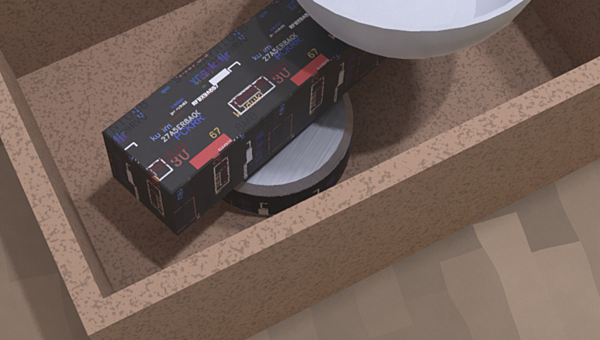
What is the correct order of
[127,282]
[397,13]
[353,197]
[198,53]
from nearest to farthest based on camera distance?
[353,197] → [397,13] → [127,282] → [198,53]

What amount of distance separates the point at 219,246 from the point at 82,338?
0.143 metres

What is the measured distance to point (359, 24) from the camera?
1.300 feet

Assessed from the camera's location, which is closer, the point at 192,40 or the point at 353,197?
the point at 353,197

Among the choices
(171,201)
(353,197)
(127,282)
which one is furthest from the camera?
(127,282)

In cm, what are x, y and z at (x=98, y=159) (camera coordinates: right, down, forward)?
(-10.8, -0.5, 51.8)

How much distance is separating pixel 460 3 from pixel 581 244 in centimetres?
14.3

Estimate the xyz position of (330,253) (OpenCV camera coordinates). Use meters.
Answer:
(0.014, 0.037, 0.426)

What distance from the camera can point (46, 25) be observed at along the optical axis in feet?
1.673

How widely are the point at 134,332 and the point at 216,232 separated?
12.2cm

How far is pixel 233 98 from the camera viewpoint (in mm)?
438

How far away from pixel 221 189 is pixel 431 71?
155mm

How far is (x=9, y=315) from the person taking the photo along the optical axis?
488 mm

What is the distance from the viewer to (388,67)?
0.540 metres

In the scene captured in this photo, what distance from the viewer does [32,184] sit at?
1.266 ft

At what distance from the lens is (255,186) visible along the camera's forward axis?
0.475 meters

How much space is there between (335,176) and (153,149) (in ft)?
0.362

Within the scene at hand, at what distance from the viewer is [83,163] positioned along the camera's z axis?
51.7 cm

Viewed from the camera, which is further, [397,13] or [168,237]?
[168,237]

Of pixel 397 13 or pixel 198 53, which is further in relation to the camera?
pixel 198 53

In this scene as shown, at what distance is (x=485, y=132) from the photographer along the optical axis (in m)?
0.395

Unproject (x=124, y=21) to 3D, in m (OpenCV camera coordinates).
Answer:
(-0.098, -0.083, 0.541)

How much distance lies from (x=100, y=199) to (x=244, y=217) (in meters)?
0.077
